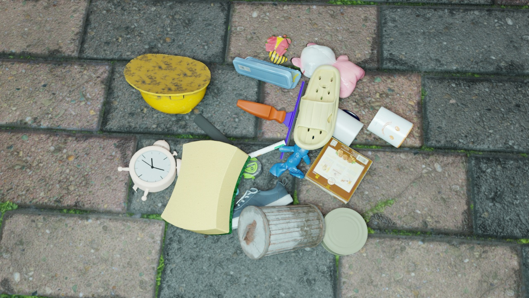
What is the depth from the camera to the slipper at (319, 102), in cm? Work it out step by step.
Opposite edges: (328, 64), (309, 150)
Real span parallel to the image plane: about 24.5 cm
Span in the image = sqrt((328 - 309)^2 + (150 - 64)^2) = 88 px
Focal length: about 380 px
Distance = focal length * real span / span in the image = 380 * 24.5 / 88 = 105.8 cm
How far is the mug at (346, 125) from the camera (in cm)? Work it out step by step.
Opposite edges: (352, 113), (336, 139)
Real span parallel to the image plane: about 9.2 cm
Span in the image = sqrt((352 - 336)^2 + (139 - 113)^2) = 31 px
Distance = focal length * real span / span in the image = 380 * 9.2 / 31 = 112.8 cm
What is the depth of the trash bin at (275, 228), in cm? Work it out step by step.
Opposite edges: (237, 233), (325, 230)
Real span parallel to the image plane: about 22.7 cm
Span in the image = sqrt((325 - 237)^2 + (233 - 230)^2) = 88 px
Distance = focal length * real span / span in the image = 380 * 22.7 / 88 = 98.0 cm
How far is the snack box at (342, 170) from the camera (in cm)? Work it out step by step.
Opposite edges: (351, 148), (325, 191)
Real span parallel to the image plane: about 14.8 cm
Span in the image = sqrt((351 - 325)^2 + (191 - 148)^2) = 50 px
Distance = focal length * real span / span in the image = 380 * 14.8 / 50 = 112.5 cm
